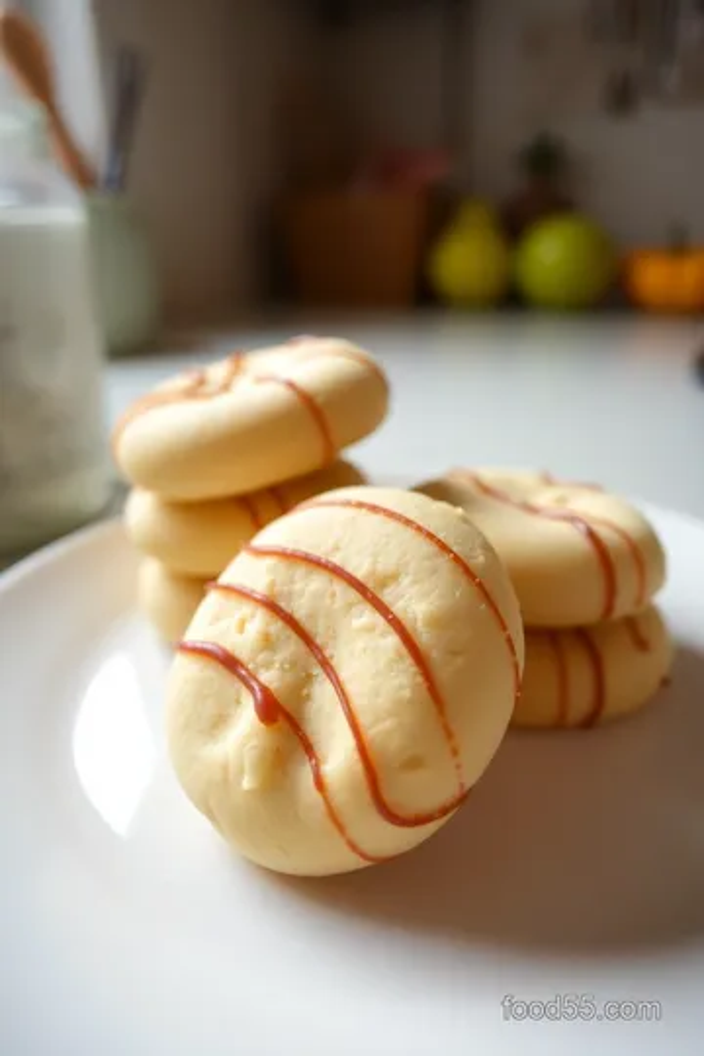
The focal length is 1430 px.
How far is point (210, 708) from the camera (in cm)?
36.4
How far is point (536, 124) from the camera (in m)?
1.157
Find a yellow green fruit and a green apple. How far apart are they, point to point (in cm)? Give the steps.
Yellow green fruit: pixel (470, 259), depth ≈ 108.1 cm
Green apple: pixel (564, 263), depth ≈ 104.5 cm
Difference in the image plane ≈ 6.6 cm
Depth difference = 108.1 − 104.5 = 3.6 cm
Distance = √(difference in the image plane² + depth difference²) = √(6.6² + 3.6²) = 7.5 cm
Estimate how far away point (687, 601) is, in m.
0.466
